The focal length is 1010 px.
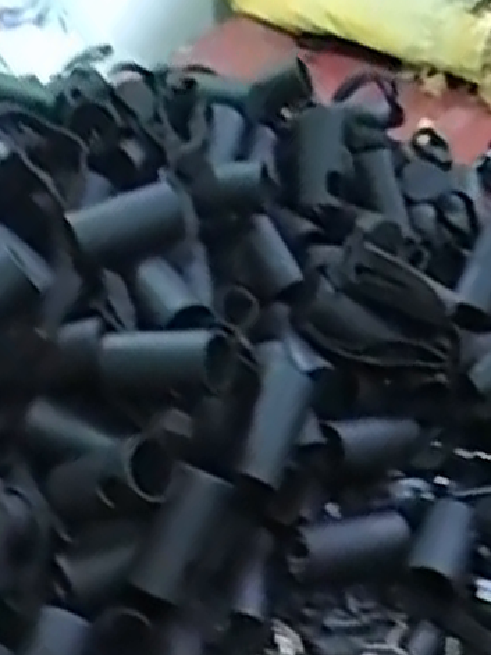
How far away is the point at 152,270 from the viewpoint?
54.5 cm

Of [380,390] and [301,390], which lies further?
[380,390]

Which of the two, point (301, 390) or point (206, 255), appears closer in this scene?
point (301, 390)

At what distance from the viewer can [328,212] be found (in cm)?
65.1

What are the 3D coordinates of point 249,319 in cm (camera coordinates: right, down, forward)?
(0.2, -0.4, 53.7)

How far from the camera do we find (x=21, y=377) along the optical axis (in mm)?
508

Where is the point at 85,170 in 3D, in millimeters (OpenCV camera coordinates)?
(-91, -89, 571)

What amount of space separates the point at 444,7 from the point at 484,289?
50.1 centimetres

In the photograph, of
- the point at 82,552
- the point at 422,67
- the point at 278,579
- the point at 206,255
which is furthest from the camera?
the point at 422,67

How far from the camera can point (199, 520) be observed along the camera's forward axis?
46.5cm

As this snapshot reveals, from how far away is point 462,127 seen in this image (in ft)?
3.376

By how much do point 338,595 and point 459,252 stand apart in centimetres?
26.0

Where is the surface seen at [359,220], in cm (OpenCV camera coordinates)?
(7.3, -6.8, 65.2)

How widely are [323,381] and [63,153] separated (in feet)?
0.656

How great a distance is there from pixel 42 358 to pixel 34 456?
58 millimetres

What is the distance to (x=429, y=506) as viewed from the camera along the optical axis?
1.829ft

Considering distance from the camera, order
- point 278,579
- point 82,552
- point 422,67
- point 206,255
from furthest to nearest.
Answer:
point 422,67 → point 206,255 → point 278,579 → point 82,552

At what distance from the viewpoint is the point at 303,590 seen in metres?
0.528

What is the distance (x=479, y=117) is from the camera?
1027 mm

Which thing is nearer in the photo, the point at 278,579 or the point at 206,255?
the point at 278,579

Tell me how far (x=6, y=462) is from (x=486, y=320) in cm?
30.0

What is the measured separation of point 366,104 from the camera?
0.764 meters

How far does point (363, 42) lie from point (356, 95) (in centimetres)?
42.4
